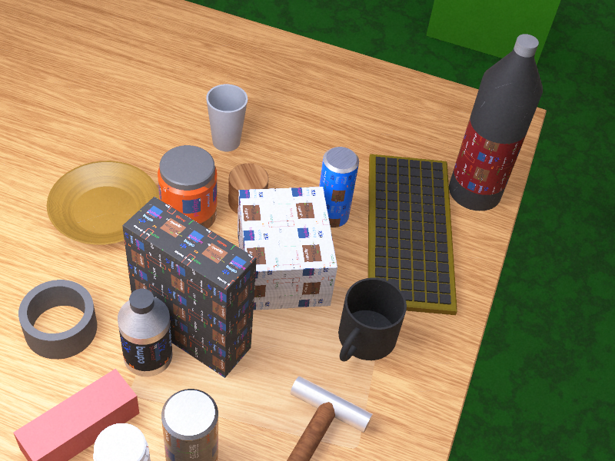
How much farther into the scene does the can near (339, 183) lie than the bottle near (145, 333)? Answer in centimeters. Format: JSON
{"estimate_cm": 18}

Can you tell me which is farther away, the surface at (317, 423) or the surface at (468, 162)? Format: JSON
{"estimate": "surface at (468, 162)"}

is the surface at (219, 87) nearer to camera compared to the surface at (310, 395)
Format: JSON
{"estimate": false}

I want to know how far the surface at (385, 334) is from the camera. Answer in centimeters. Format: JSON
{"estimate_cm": 117}

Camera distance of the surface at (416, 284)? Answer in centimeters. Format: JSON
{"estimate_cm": 129}

